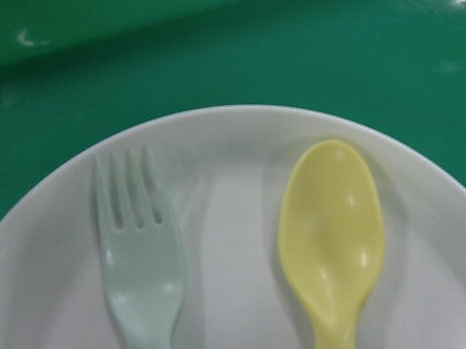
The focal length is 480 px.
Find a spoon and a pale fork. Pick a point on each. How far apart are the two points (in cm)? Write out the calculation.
Spoon: pixel (332, 244), depth ≈ 15.0 cm
Pale fork: pixel (140, 243), depth ≈ 15.1 cm
Difference in the image plane ≈ 6.0 cm
Depth difference = 15.1 − 15.0 = 0.1 cm
Distance = √(difference in the image plane² + depth difference²) = √(6.0² + 0.1²) = 6.0 cm
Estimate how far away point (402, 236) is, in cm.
15.8
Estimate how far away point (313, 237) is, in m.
0.150
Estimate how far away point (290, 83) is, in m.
0.169
